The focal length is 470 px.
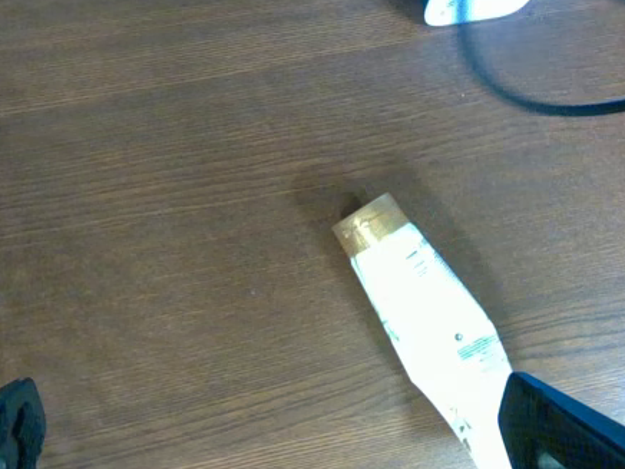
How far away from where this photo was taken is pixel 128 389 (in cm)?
32.2

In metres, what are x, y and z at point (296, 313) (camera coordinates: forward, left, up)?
(0.344, 0.013, -0.058)

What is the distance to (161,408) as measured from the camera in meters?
0.32

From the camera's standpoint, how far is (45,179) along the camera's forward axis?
34.2 cm

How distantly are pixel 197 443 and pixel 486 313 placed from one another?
0.762ft

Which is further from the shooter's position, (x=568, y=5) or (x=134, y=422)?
(x=568, y=5)

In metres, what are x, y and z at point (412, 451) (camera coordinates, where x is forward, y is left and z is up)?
(0.336, -0.070, -0.154)

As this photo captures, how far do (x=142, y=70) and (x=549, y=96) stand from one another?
1.094ft

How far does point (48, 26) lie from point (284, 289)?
28.9 cm

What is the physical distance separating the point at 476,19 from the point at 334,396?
325mm

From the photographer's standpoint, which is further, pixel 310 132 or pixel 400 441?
pixel 310 132

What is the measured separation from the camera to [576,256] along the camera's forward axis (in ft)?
1.23

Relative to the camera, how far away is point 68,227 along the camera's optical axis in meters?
0.34

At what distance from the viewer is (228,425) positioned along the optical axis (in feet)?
1.07

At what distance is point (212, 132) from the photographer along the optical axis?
36.3 cm

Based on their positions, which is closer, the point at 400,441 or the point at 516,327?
the point at 400,441

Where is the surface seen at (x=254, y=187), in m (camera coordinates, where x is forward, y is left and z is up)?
(0.358, 0.045, 0.036)

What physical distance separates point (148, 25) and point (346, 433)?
0.35 m

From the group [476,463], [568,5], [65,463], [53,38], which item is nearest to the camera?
[65,463]

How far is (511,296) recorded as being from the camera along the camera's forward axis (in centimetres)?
36.3

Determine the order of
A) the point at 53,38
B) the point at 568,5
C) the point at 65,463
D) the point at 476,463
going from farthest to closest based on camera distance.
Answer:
1. the point at 568,5
2. the point at 53,38
3. the point at 476,463
4. the point at 65,463

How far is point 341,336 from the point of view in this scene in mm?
345

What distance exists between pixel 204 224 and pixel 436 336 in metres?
0.18
